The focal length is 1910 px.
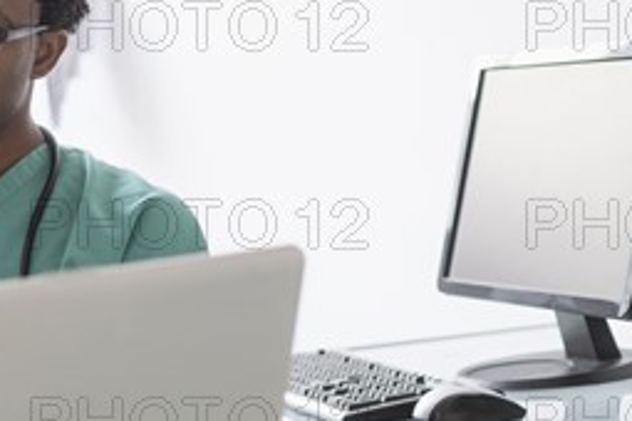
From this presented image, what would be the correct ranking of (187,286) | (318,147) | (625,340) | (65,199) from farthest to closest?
(318,147) → (625,340) → (65,199) → (187,286)

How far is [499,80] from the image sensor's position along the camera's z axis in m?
2.12

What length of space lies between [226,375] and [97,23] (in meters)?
2.45

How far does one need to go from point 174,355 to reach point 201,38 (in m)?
2.14

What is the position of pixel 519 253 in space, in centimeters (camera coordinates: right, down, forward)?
(22, 5, 207)

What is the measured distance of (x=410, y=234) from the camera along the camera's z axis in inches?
112

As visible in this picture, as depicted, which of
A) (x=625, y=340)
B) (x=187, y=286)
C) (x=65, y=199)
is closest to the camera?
(x=187, y=286)

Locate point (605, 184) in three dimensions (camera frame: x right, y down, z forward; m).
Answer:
(0.29, -0.03, 1.94)

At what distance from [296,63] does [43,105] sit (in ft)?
2.98

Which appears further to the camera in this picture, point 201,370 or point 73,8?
point 73,8

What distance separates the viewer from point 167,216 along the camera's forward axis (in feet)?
6.26

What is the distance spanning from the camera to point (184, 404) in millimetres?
1131

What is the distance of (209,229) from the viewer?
322 centimetres

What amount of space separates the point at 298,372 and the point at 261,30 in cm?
118

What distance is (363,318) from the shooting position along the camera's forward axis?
117 inches

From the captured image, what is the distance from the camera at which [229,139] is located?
3191mm

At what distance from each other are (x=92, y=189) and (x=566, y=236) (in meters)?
0.49

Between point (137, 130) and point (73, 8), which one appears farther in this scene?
point (137, 130)

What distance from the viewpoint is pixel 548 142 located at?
203 cm

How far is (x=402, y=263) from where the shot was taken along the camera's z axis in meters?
2.88

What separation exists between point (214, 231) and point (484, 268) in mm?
1144

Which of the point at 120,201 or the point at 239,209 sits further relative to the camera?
the point at 239,209

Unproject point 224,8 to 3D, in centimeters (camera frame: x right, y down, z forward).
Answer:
(-15, -33, 316)
